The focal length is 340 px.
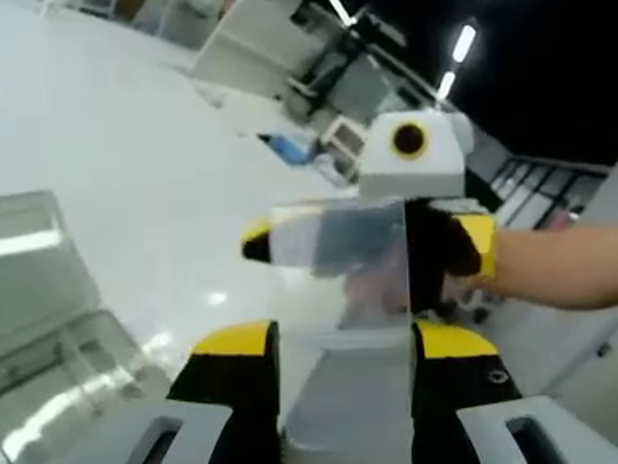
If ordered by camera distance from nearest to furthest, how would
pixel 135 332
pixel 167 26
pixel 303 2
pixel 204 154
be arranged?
pixel 135 332, pixel 204 154, pixel 167 26, pixel 303 2

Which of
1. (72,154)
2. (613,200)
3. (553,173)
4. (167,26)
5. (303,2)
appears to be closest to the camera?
(72,154)

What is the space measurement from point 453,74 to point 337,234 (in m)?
5.902

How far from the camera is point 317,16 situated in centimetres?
465.0

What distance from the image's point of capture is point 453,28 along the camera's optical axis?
370.7 centimetres

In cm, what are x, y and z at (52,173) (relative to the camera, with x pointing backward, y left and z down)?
(-35.0, 34.1, -5.9)

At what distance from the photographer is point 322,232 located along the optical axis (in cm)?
11.2

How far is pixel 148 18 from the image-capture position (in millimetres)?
1183

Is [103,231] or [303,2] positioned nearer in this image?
[103,231]

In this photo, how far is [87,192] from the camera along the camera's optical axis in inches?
15.00

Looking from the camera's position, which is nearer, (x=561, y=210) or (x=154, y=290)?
(x=154, y=290)

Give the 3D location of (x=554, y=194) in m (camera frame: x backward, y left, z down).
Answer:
(-3.871, -3.443, -0.401)

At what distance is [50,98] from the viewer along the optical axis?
431mm

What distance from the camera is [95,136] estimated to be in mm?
469

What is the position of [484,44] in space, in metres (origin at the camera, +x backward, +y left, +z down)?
(-3.557, -2.315, -2.428)

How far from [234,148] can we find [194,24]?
2.913 feet

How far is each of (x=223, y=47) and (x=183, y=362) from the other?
109.3 cm

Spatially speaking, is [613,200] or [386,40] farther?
[386,40]

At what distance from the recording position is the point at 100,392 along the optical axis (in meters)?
0.228

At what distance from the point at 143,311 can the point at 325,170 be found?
3.087 feet

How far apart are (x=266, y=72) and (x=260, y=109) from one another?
0.763 feet

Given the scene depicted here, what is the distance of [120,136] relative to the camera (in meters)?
0.522

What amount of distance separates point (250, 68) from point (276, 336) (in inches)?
55.22
